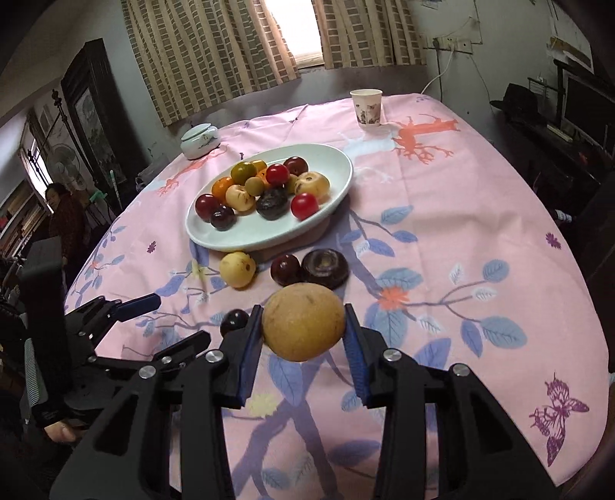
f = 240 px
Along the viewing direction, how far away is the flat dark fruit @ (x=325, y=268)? From the lens, the flat dark fruit @ (x=325, y=268) is about 8.5 in away.
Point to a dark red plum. (x=285, y=270)
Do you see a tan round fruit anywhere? yes
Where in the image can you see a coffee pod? I can't see the coffee pod here.
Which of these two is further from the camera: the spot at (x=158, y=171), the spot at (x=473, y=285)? Looking at the spot at (x=158, y=171) and the spot at (x=473, y=285), the one further back is the spot at (x=158, y=171).
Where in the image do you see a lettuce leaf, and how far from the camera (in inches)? I can't spot any lettuce leaf.
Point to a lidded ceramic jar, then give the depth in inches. (x=200, y=140), 24.4 in
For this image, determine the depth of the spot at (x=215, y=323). The camera sees the spot at (x=215, y=323) at a depth of 8.7 in.
